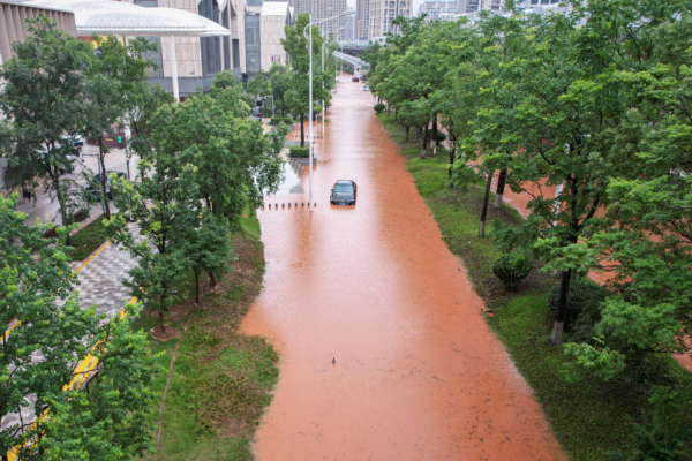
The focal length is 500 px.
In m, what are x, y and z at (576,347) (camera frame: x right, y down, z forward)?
(4.37, 2.22, 9.54)

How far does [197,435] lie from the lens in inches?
453

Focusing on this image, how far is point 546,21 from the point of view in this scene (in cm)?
2244

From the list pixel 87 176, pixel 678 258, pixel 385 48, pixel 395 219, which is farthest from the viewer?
pixel 385 48

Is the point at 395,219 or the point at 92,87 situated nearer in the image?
the point at 92,87

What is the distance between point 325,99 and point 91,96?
1149 inches

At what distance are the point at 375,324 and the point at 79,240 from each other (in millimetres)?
13247

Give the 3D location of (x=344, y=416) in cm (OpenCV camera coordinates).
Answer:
(-4, 463, 1248)

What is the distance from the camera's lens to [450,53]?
107 feet

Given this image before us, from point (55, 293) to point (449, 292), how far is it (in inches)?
558

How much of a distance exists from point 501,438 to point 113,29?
31.4 meters

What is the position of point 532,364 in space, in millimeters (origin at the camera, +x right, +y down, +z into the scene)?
(5331, 3846, 14383)

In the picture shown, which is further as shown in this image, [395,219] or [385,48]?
[385,48]

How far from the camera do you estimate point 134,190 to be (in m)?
13.9

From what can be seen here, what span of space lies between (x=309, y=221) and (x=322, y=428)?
15506 millimetres

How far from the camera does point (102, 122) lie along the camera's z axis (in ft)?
65.0

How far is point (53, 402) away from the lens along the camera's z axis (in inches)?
262

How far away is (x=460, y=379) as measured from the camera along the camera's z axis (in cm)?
1398

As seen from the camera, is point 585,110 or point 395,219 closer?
point 585,110

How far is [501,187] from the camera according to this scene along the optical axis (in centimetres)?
2714

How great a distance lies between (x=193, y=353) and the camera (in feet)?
47.4

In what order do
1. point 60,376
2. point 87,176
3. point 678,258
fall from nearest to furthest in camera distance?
point 60,376 < point 678,258 < point 87,176

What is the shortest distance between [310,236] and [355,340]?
9.43 meters
